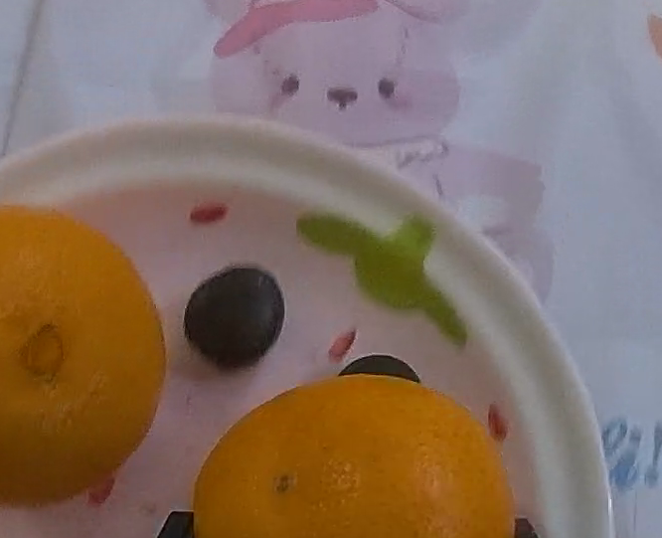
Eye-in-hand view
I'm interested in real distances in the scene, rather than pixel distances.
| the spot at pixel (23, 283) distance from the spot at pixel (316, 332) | 7.6cm |
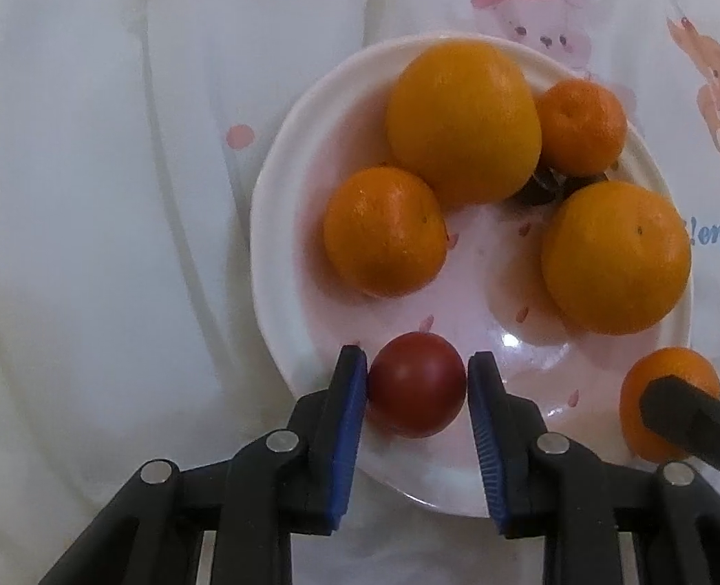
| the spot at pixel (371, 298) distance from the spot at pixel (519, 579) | 14.1cm |
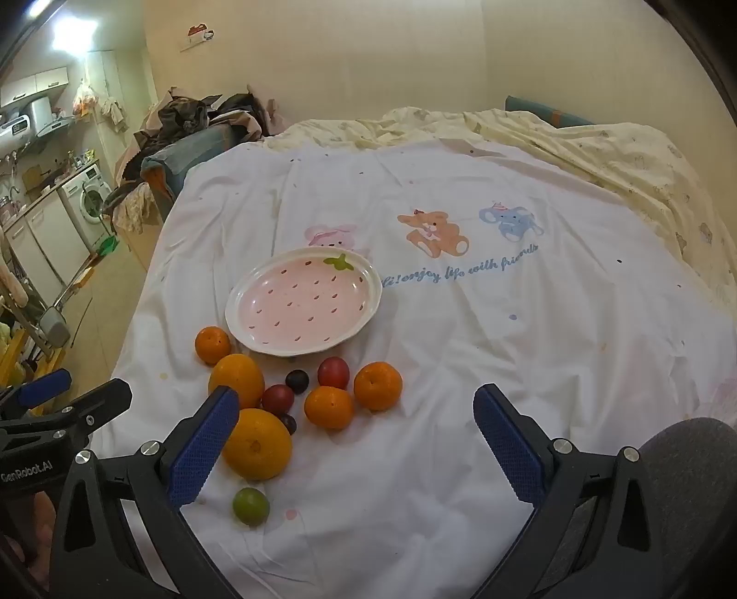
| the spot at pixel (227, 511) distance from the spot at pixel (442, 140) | 99.2cm |
